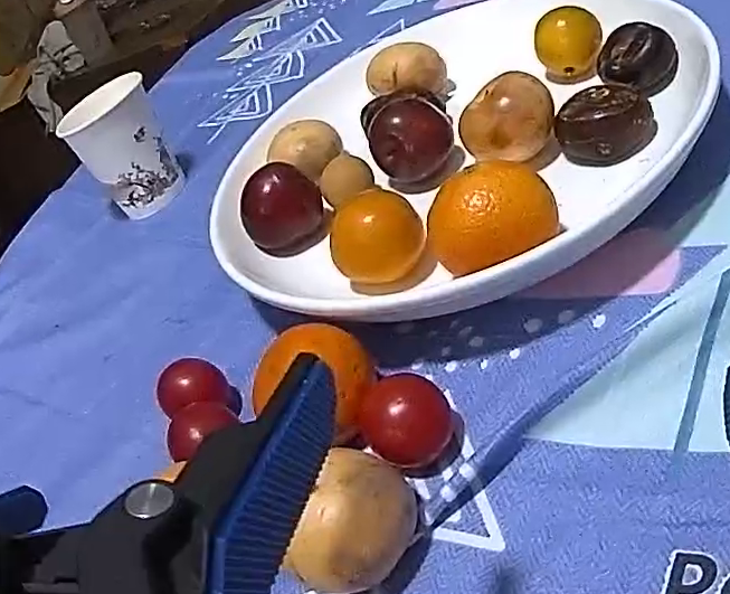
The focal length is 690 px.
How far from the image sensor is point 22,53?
5.816 ft

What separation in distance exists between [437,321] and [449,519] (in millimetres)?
87

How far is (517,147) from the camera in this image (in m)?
0.283

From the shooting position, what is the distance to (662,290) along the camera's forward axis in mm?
227

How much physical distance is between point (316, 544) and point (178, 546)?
0.108 meters

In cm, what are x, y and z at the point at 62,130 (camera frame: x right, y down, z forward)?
(-21.9, -10.5, 44.4)

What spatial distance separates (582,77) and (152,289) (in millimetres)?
270

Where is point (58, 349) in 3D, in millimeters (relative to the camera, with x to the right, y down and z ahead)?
(-188, 37, 390)

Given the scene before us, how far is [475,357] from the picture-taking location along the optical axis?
247 millimetres

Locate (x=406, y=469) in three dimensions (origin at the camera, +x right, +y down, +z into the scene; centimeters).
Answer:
(1.2, 5.6, 22.1)

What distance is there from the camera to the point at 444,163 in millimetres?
331

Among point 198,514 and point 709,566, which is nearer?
point 198,514

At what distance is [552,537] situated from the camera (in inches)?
7.27

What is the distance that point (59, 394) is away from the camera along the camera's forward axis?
0.357 m

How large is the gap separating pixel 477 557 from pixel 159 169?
1.168 feet

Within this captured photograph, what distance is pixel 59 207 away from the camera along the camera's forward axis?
548 mm

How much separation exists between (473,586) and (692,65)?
23.6cm

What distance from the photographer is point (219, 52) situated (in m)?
0.685

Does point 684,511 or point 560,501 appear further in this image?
point 560,501

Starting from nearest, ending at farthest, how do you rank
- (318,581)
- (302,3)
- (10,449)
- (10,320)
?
(318,581)
(10,449)
(10,320)
(302,3)

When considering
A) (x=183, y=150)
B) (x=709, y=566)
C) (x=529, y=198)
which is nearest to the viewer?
(x=709, y=566)

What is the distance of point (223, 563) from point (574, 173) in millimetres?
244
